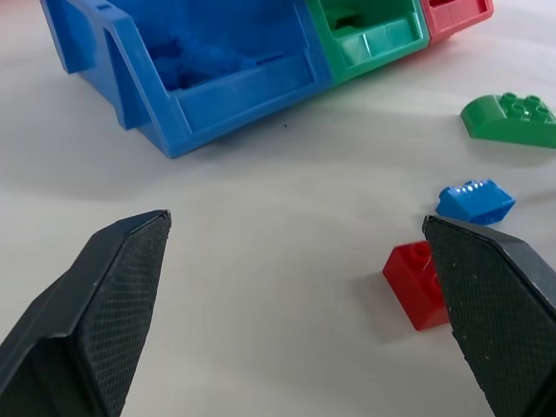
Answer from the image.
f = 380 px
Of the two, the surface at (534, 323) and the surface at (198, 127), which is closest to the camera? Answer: The surface at (534, 323).
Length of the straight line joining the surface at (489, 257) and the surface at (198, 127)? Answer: Approximately 16.9 centimeters.
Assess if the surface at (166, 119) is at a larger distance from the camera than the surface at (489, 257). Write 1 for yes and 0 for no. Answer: 1
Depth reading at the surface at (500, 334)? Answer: Approximately 7.1 centimeters.
